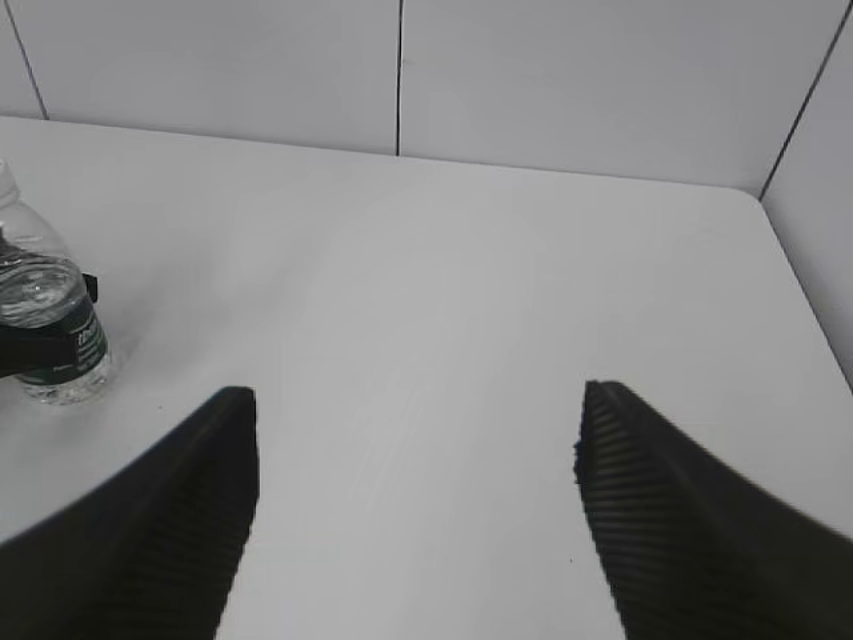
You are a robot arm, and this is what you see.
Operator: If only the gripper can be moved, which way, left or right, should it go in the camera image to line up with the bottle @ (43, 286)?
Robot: left
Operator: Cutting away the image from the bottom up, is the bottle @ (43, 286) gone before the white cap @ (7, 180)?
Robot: yes
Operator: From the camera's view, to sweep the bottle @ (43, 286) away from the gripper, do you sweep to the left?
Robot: yes
